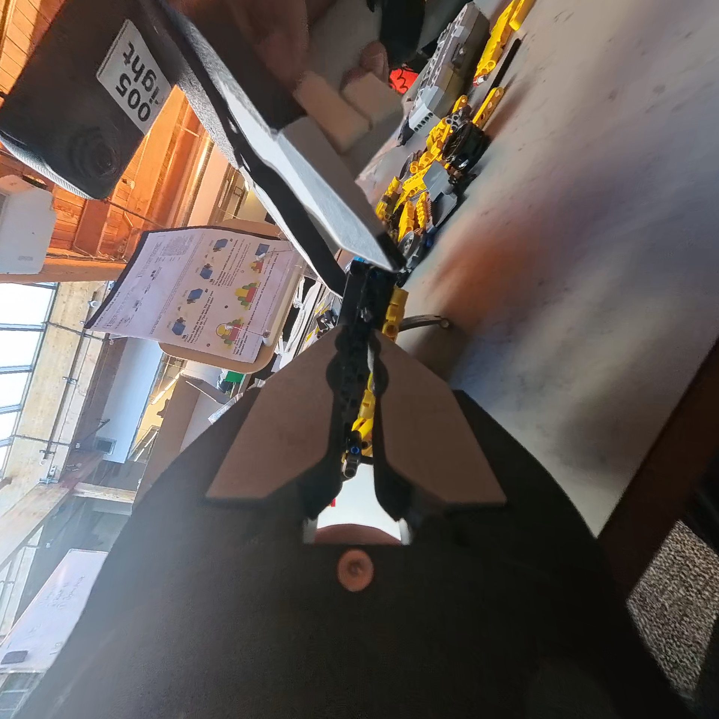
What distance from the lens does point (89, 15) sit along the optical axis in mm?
127

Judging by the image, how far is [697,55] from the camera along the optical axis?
0.11 meters

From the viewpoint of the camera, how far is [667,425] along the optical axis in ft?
0.27

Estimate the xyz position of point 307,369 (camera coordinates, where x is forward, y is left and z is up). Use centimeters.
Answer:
(10.3, 1.8, -0.3)

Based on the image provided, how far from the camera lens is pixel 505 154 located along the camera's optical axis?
201 mm

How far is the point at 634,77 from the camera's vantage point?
0.433 feet

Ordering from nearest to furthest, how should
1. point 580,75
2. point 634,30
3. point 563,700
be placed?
point 563,700 → point 634,30 → point 580,75

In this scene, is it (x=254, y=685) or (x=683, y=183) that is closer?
(x=254, y=685)

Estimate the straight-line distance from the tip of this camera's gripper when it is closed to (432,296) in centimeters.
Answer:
9.1

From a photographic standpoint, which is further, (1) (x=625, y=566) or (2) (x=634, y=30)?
(2) (x=634, y=30)

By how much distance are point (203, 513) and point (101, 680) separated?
25 millimetres

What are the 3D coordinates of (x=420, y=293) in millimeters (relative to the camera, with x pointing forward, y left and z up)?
(240, -48, 52)

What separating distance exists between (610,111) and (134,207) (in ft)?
21.41

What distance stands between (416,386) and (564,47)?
0.796 feet

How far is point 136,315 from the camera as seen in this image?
2.093 feet

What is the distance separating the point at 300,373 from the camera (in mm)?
101

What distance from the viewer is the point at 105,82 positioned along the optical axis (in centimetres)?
13.5

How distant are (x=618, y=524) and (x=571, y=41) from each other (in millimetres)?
262

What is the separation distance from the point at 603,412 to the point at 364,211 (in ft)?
0.35

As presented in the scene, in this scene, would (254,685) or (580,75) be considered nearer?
(254,685)

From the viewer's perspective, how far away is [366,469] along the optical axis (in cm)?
21.9

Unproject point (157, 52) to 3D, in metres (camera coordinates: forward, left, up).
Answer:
(0.145, 0.097, 0.148)

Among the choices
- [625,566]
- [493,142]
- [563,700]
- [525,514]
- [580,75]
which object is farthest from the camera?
[493,142]

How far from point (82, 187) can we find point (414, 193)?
0.931ft

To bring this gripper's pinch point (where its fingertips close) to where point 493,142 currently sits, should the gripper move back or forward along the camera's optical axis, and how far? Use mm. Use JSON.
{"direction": "forward", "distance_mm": 68}

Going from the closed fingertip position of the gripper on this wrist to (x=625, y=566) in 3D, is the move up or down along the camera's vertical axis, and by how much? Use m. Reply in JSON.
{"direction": "down", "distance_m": 0.074}

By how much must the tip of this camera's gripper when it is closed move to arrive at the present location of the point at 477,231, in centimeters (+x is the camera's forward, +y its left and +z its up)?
(4.7, -7.8, 6.9)
